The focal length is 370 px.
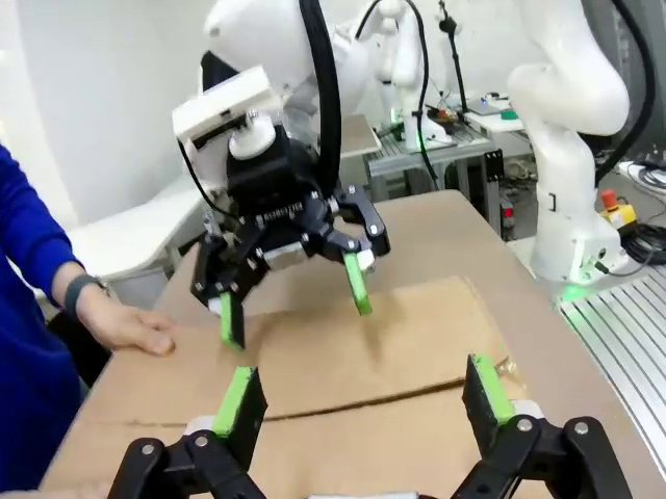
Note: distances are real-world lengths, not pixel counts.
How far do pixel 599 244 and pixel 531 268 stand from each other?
14.7cm

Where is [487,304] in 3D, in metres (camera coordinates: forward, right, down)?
(0.433, 0.179, 0.044)

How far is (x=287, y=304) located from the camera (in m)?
0.52

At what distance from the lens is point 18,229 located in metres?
0.36

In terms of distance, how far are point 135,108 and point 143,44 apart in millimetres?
659

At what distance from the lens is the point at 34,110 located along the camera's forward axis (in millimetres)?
1194

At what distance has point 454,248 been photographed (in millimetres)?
556

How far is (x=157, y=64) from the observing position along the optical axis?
2.46 meters

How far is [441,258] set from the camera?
0.54 meters

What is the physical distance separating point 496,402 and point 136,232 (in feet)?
3.76

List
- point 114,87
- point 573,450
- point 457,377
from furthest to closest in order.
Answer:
point 114,87 → point 457,377 → point 573,450

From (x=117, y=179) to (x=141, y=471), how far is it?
7.322ft

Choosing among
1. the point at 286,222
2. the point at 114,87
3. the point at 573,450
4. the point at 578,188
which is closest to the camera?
the point at 573,450

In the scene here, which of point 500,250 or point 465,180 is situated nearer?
point 500,250

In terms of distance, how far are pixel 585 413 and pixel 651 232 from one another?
64.3cm

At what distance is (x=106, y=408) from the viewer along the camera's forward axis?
0.26 m

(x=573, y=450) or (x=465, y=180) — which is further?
(x=465, y=180)

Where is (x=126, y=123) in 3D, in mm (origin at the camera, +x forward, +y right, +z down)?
(1963, -1331, -904)

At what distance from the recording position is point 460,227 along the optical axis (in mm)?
610

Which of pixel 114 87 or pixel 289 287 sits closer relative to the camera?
pixel 289 287

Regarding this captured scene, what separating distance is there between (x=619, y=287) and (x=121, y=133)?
2434 mm

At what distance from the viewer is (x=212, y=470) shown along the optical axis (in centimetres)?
8.2

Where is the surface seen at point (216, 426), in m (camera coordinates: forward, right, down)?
(0.104, -0.038, 0.049)
